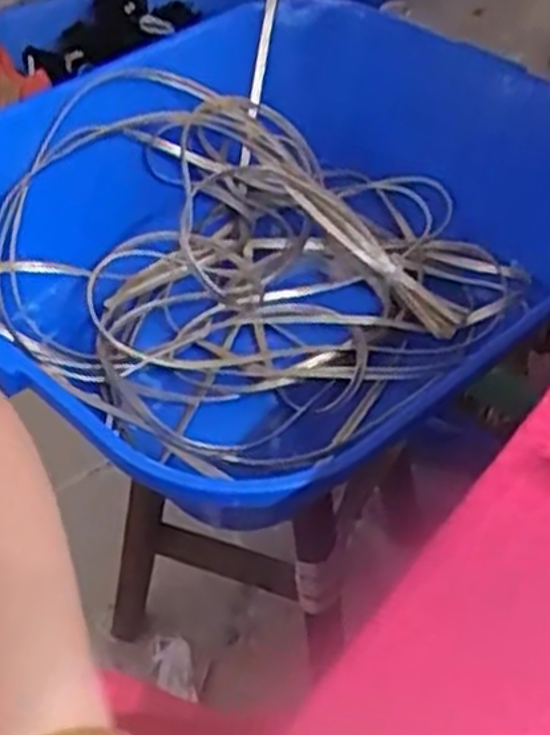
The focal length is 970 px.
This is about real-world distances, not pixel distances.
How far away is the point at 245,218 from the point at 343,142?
0.229 metres

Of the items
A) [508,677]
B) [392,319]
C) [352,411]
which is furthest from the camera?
[392,319]

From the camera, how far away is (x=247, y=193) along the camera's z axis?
3.561ft

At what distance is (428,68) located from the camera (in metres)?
1.110

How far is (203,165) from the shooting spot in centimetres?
107.8

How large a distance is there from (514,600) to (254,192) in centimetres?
76.0

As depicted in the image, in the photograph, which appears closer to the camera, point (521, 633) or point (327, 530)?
point (521, 633)

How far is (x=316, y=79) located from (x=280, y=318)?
39.3 centimetres

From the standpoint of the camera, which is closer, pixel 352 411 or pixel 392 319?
pixel 352 411

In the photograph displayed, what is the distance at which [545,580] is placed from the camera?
15.38 inches

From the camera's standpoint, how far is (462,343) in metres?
0.944

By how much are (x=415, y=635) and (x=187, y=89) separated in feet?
2.624

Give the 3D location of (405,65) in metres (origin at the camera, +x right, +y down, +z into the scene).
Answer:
(0.144, -0.329, 1.129)

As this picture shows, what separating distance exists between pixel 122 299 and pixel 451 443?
0.560m

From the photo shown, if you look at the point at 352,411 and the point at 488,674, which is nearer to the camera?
the point at 488,674

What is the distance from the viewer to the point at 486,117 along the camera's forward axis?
109.0cm

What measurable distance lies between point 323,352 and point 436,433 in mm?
460

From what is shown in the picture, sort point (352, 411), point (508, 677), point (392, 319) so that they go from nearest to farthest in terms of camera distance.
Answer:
point (508, 677) → point (352, 411) → point (392, 319)

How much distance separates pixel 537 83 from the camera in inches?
40.31

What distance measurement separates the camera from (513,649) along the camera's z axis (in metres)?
0.367

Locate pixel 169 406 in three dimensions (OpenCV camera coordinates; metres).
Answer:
(-0.099, 0.037, 0.903)

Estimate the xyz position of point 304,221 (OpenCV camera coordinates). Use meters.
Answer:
(0.031, -0.154, 1.075)

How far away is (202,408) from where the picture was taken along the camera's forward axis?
90.6cm
